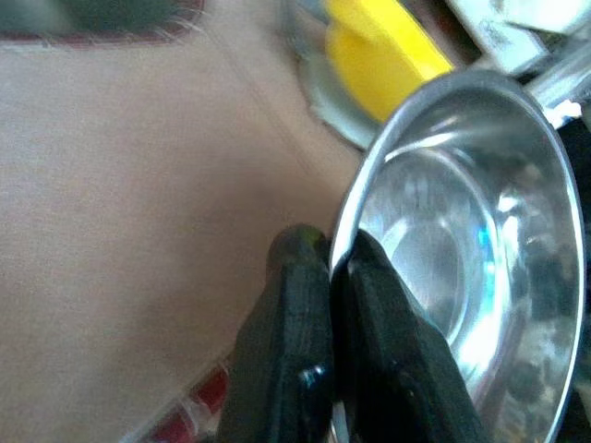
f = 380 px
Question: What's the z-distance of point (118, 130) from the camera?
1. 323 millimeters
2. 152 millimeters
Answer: 2

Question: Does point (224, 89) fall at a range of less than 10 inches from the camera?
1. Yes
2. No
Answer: 1

